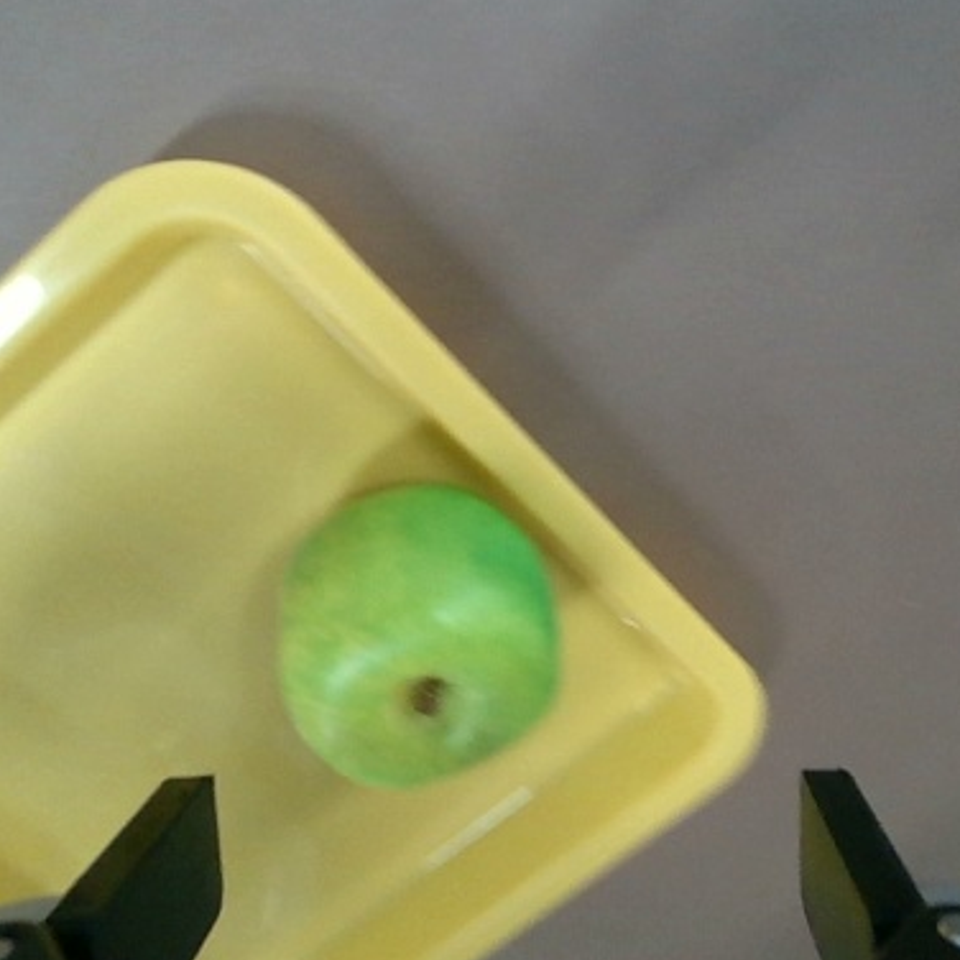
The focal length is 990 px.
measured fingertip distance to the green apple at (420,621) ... 3 inches
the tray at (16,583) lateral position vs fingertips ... Left: 6 inches
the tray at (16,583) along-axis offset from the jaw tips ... 5 inches
